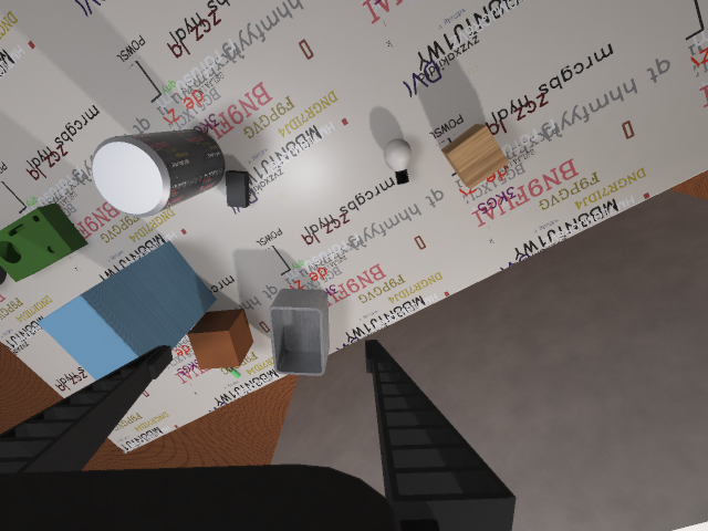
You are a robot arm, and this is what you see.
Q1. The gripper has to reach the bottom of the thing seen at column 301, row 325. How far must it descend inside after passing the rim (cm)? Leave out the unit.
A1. 4.4

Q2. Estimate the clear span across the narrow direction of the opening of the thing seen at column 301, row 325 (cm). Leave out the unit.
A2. 5.7

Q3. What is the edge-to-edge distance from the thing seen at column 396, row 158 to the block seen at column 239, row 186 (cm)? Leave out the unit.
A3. 15.2

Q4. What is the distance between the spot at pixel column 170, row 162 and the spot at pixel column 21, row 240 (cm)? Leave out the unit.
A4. 28.2

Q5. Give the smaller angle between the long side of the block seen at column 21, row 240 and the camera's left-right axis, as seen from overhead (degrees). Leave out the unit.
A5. 26

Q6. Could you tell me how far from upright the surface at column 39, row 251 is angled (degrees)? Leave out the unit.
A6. 90

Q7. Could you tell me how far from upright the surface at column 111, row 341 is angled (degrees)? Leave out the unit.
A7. 90

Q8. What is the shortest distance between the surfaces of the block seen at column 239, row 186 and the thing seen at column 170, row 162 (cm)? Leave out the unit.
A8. 0.4

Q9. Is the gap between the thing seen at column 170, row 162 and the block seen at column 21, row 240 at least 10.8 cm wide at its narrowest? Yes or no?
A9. yes

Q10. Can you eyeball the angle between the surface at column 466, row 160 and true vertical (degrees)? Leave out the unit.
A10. 90

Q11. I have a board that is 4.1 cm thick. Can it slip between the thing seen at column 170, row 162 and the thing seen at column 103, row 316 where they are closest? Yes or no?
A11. yes

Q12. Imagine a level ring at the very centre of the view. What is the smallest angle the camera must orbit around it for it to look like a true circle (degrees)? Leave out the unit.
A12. 23

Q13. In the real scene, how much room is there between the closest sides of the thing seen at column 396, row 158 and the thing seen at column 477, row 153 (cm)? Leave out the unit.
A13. 3.2

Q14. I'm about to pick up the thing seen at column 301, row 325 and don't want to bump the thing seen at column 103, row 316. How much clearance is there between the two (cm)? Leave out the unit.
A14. 8.2

